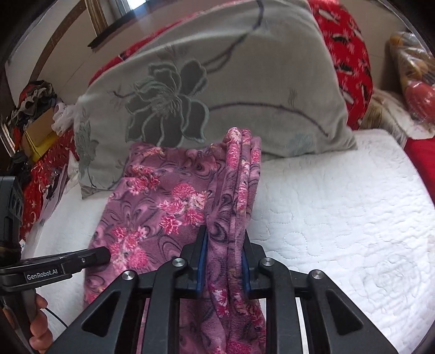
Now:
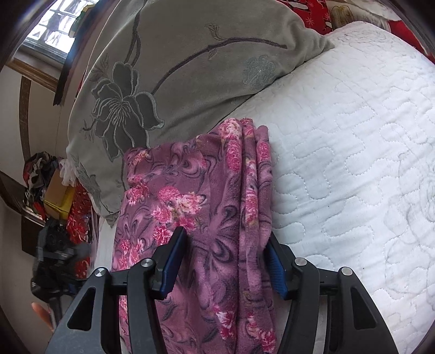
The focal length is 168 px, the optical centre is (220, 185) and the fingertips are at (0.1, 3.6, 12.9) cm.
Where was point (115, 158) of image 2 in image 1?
[132, 140]
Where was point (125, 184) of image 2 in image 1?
[125, 169]
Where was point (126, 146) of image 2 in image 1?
[151, 137]
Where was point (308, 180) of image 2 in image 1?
[309, 241]
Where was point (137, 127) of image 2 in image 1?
[176, 128]
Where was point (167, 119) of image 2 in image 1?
[210, 140]
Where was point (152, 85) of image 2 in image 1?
[214, 103]
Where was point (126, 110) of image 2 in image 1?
[174, 106]
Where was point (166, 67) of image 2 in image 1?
[236, 97]
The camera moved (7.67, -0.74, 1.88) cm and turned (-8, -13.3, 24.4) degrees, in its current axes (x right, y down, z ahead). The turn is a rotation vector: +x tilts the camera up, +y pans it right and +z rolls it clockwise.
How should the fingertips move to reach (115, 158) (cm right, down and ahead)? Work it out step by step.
Match in image 1: (132, 140)
Lens distortion: too large to triangulate
Depth: about 27.0 cm
Right of the camera: about -19.7 cm
Down from the camera: about -5.2 cm
Offset = (right, down, depth) - fingertips = (-19.7, -5.2, 27.0) - (0.1, 3.6, 12.9) = (-19.8, -8.8, 14.1) cm
Would the fingertips close on that exact spot? no
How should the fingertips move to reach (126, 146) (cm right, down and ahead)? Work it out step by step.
Match in image 1: (151, 137)
Lens distortion: too large to triangulate
Depth: about 25.0 cm
Right of the camera: about -16.2 cm
Down from the camera: about -6.8 cm
Offset = (right, down, depth) - fingertips = (-16.2, -6.8, 25.0) - (0.1, 3.6, 12.9) = (-16.3, -10.4, 12.1) cm
Would the fingertips close on that exact spot? no
